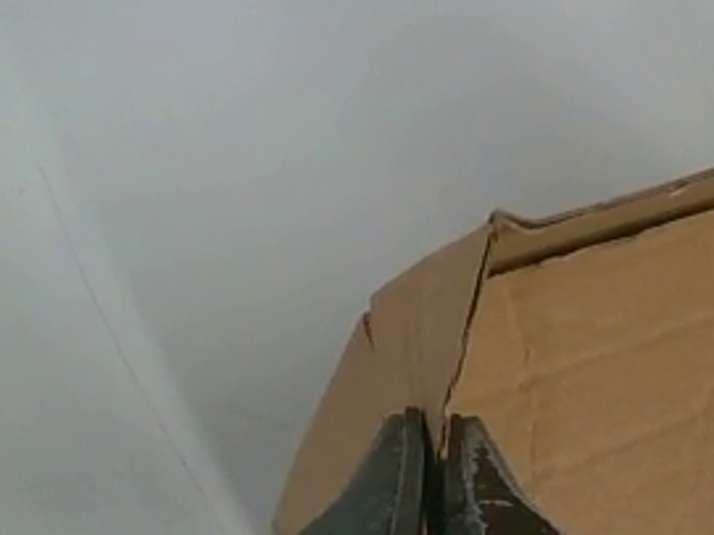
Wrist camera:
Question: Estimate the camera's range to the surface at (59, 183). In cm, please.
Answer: 37.6

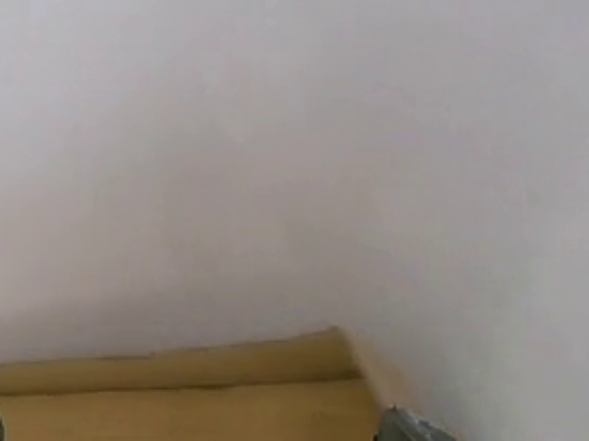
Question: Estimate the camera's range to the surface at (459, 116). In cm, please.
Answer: 25.4

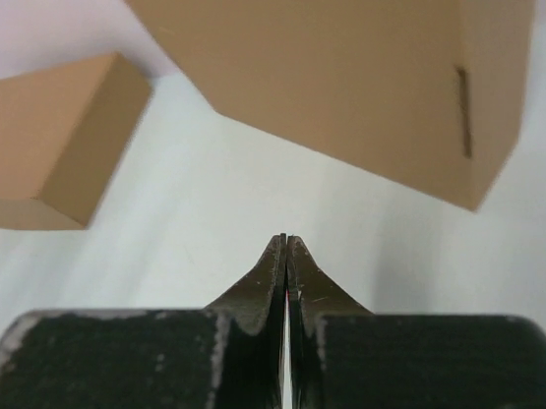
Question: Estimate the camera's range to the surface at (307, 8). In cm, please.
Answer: 16.7

